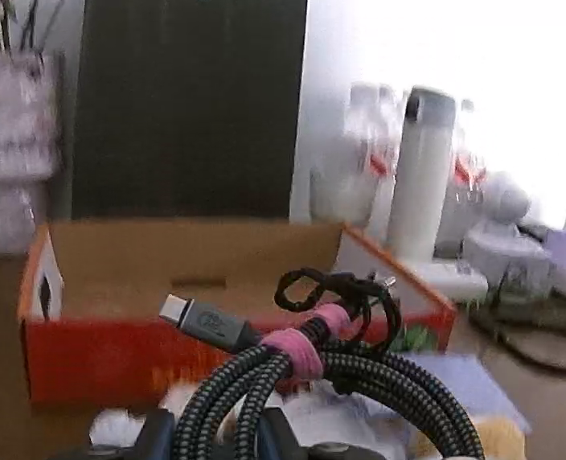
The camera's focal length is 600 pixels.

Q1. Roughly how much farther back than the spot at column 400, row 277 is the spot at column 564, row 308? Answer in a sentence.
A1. My estimate is 0.140 metres.

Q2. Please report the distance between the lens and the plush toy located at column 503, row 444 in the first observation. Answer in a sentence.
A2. It's about 0.317 metres away.

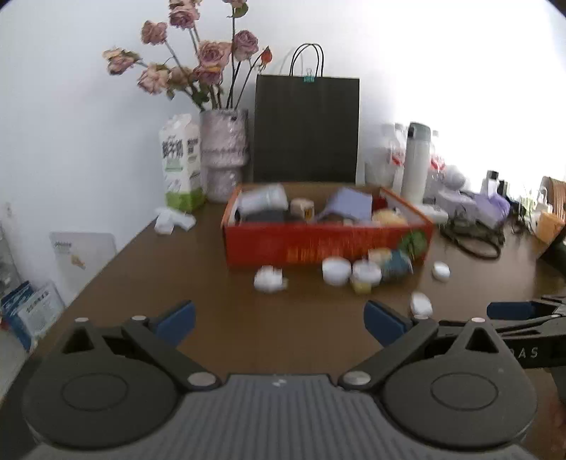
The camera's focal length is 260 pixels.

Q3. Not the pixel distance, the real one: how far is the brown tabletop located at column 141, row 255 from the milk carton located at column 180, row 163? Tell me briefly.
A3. Roughly 0.246 metres in a straight line.

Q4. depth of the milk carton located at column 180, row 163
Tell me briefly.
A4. 0.558 metres, roughly.

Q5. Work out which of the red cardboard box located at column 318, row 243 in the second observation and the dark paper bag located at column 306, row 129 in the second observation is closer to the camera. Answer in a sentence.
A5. That would be the red cardboard box.

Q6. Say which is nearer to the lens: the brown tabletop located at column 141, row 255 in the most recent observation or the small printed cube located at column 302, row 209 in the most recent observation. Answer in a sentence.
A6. The brown tabletop is closer to the camera.

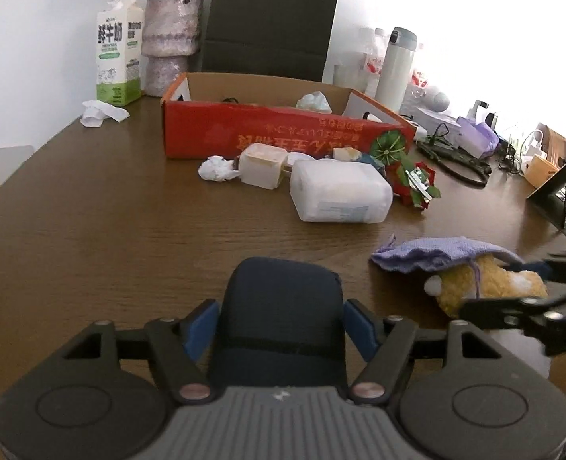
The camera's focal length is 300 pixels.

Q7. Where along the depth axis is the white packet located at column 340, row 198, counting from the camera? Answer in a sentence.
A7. That's 0.254 metres.

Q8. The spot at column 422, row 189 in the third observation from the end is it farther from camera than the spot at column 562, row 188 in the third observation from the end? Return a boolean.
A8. False

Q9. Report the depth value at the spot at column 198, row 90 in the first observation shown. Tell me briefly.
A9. Looks like 0.650 metres.

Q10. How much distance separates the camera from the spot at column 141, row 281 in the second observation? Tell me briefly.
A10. Looks like 0.347 metres.

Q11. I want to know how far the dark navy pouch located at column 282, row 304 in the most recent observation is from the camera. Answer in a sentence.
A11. It's 0.140 metres away.

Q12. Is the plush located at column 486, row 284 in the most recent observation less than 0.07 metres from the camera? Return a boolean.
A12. False

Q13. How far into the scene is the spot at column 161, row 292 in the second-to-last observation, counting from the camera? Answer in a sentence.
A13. The spot at column 161, row 292 in the second-to-last observation sits about 0.329 metres away.

